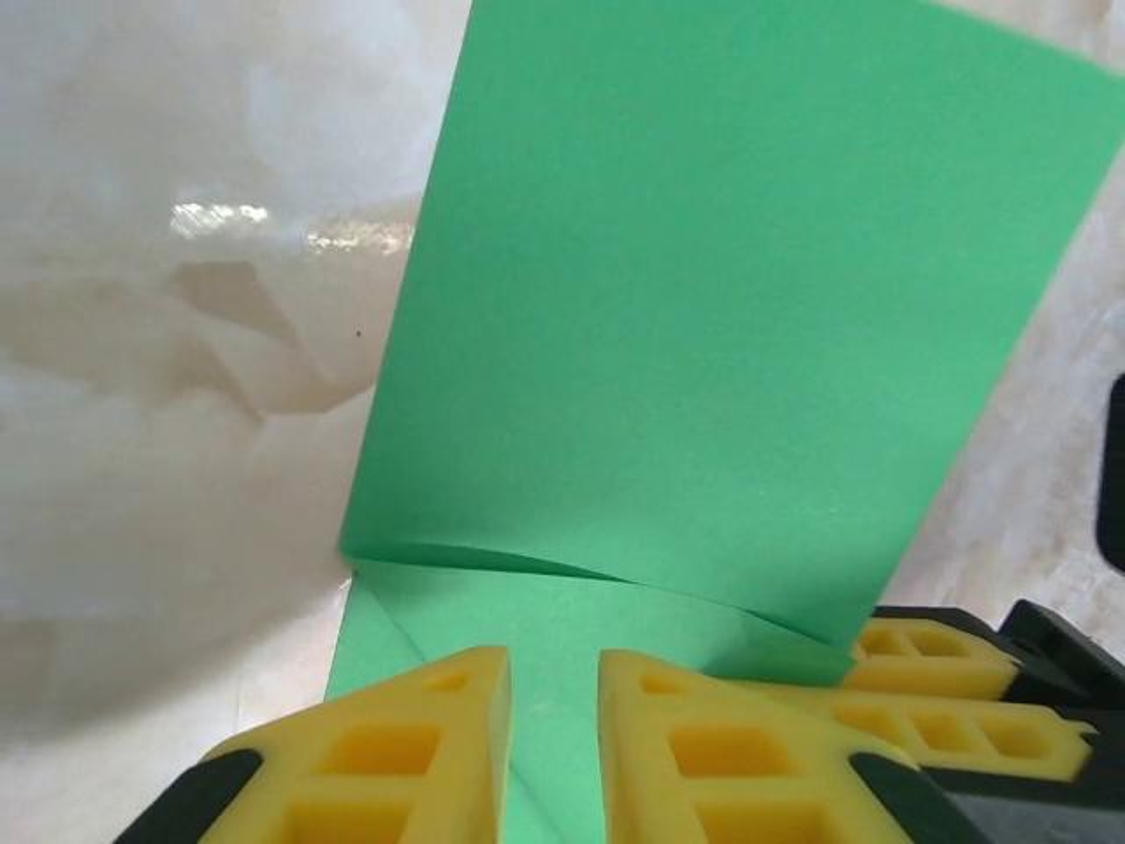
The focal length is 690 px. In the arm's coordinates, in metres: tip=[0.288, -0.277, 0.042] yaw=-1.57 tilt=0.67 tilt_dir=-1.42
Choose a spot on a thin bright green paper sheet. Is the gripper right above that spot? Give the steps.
Thin bright green paper sheet: at (428, 614)
Going straight down, the gripper lands at: (458, 592)
Offset right in the picture ~ -0.005 m
Offset up in the picture ~ -0.002 m
Picture right, in the arm's axes = (cos(yaw), sin(yaw)) = (cos(-1.57), sin(-1.57)) = (0.001, -1.000)
Picture up, in the arm's axes = (-sin(yaw), cos(yaw)) = (1.000, 0.001)
Move = offset right * picture right + offset up * picture up = -0.005 * (0.001, -1.000) + (-0.002) * (1.000, 0.001) = (-0.002, 0.005) m
Goal = tip + move = (0.288, -0.277) + (-0.002, 0.005) = (0.286, -0.272) m
Length of the move = sqrt((-0.002)**2 + 0.005**2) = 0.005 m
Lined up (within 0.02 m)? 0.005 < 0.02, so yes
